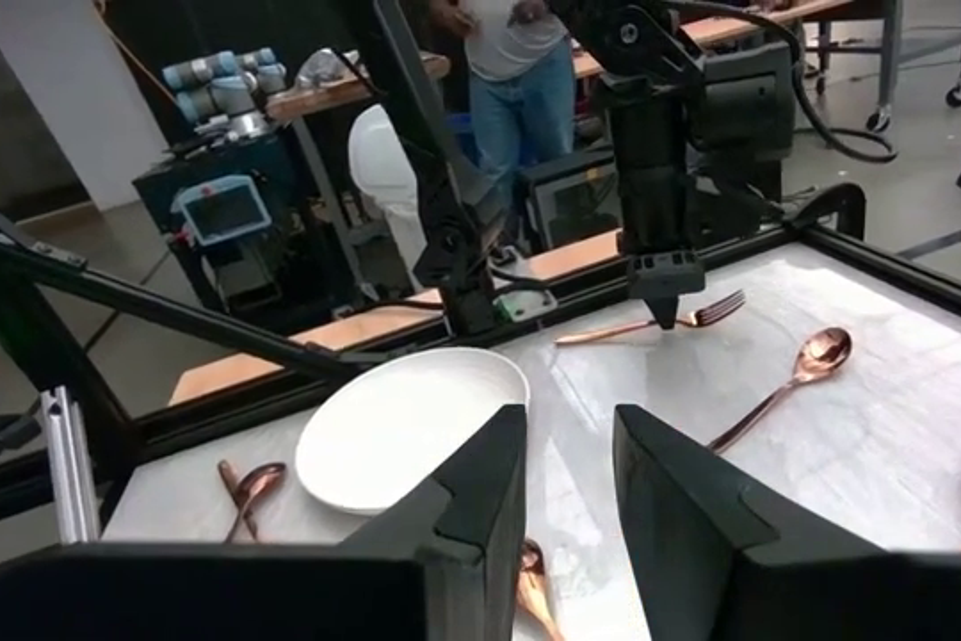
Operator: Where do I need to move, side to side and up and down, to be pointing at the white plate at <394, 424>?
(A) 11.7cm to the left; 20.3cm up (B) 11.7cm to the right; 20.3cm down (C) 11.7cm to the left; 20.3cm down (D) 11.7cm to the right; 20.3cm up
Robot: (C)
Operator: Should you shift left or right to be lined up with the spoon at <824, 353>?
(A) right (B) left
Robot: (A)
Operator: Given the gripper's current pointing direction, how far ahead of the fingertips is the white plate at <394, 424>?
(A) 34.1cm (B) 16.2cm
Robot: (A)
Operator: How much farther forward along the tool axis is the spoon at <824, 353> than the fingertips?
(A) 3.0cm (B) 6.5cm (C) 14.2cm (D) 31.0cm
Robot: (D)
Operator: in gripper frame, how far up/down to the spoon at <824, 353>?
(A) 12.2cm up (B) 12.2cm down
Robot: (B)
